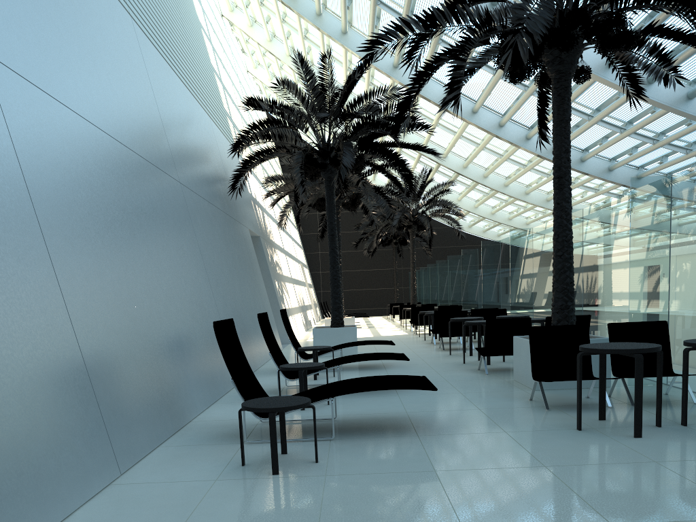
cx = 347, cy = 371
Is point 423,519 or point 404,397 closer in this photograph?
point 423,519

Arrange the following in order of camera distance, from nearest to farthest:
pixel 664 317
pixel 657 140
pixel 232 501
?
1. pixel 232 501
2. pixel 664 317
3. pixel 657 140

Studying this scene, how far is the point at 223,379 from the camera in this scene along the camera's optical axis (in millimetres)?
8708

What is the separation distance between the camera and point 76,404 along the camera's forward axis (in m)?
4.28

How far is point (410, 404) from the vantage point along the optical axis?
7.18 meters

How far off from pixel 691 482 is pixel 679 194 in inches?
187

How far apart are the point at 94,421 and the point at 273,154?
1080 centimetres

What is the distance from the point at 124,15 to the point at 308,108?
453 centimetres

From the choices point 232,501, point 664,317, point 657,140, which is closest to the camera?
point 232,501

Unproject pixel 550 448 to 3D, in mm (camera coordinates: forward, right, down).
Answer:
(4922, 1685, 639)

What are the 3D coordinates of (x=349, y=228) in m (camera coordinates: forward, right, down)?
(37.74, 0.06, -9.08)

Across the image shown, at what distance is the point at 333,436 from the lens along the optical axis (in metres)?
5.52

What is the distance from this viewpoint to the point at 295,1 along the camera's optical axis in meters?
18.5

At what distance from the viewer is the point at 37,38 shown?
5316 mm

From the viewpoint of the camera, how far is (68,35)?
6.13 m

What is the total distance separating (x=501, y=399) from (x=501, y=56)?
4334 millimetres

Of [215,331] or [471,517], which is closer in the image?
[471,517]

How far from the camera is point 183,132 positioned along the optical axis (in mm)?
10568

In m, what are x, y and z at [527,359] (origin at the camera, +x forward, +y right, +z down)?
(8.00, 2.42, -0.16)

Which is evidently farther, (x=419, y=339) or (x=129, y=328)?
(x=419, y=339)

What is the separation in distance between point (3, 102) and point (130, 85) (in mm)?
3973

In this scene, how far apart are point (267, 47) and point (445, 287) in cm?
1231

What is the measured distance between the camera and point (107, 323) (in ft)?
17.0
